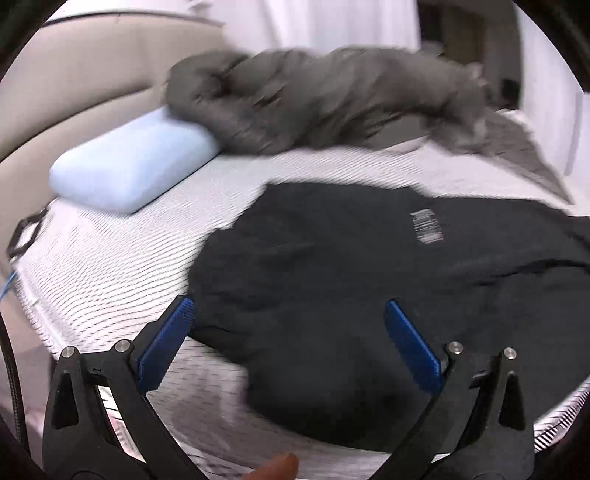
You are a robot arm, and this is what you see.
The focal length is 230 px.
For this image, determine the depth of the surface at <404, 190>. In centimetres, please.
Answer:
It's roughly 35.2 centimetres from the lens.
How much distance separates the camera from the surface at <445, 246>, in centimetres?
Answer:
That's 23.1 centimetres.
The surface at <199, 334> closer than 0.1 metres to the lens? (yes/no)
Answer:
no
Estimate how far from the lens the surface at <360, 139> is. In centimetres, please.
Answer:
51.1 centimetres, roughly.
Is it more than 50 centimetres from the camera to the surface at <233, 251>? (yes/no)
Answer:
no
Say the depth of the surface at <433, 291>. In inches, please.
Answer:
7.1 inches or so.
